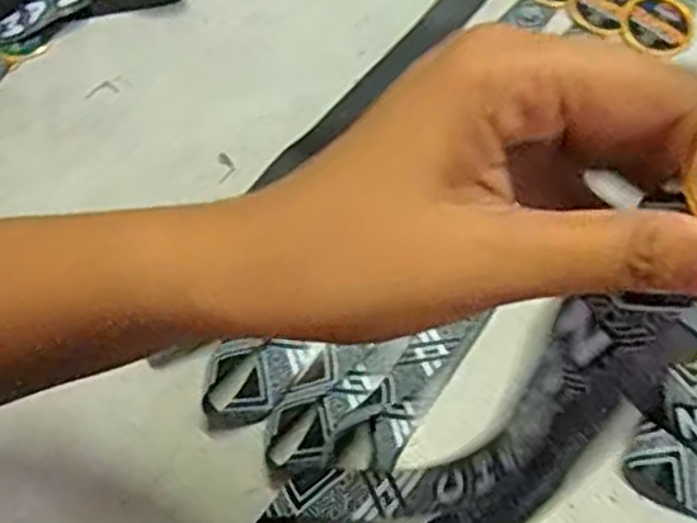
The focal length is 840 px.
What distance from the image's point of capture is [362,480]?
40.8cm

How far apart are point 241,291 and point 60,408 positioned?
30.3cm

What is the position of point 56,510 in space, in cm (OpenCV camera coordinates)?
(-15.9, 13.5, 44.6)

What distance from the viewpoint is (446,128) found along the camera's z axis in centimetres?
19.1

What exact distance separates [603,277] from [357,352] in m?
0.293

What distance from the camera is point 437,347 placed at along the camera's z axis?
1.573ft

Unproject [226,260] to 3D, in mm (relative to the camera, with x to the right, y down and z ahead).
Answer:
(-32, 0, 216)

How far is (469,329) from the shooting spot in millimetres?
486

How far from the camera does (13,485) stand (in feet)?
1.482

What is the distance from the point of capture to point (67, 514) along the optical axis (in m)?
0.445

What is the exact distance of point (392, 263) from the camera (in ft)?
0.644

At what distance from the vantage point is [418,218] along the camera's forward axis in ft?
0.639

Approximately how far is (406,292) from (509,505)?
0.949ft

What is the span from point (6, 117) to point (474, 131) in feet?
1.481

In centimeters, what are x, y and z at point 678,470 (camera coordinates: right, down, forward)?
(16.7, 10.7, 44.3)

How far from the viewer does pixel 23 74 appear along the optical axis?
22.20 inches
